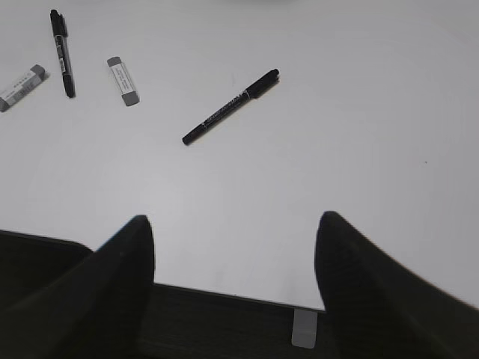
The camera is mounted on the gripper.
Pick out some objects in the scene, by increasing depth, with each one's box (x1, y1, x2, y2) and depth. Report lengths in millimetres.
- gray eraser: [107, 57, 139, 106]; 401 mm
- black marker pen: [183, 70, 279, 145]; 403 mm
- gray eraser: [0, 64, 46, 112]; 409 mm
- black marker pen: [50, 10, 75, 98]; 443 mm

